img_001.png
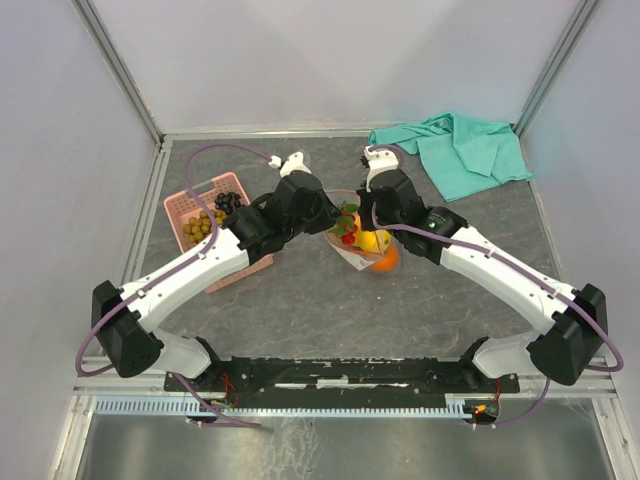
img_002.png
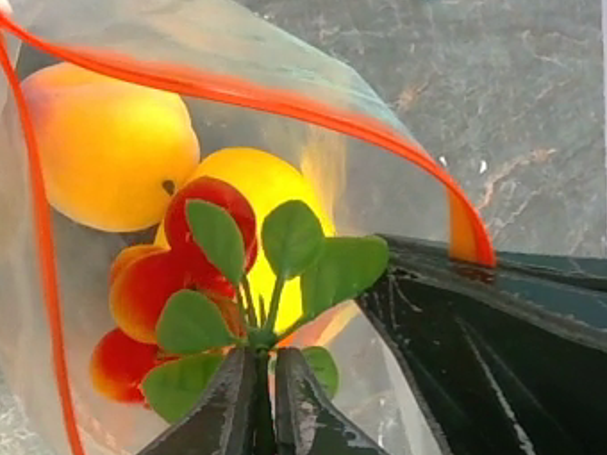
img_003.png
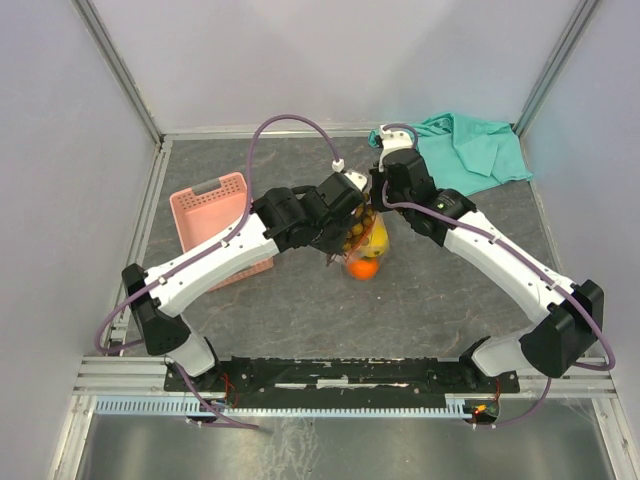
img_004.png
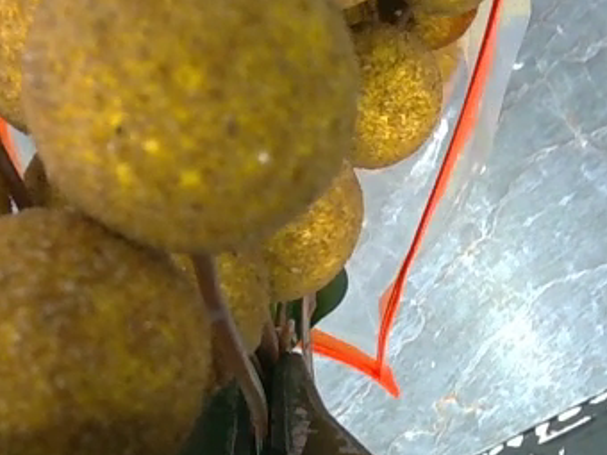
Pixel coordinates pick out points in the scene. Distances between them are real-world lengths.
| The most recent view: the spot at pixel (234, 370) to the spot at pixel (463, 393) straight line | 31.3 cm |
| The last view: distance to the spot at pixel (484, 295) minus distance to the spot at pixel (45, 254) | 32.5 cm |
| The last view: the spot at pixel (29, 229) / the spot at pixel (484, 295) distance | 34.8 cm |
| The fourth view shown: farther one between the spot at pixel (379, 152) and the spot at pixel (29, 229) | The spot at pixel (379, 152) |
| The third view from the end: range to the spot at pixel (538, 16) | 61.2 cm |
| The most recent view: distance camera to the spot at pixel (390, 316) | 38.2 cm |
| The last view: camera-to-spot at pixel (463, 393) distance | 39.3 cm |
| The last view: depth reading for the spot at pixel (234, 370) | 10.6 cm |
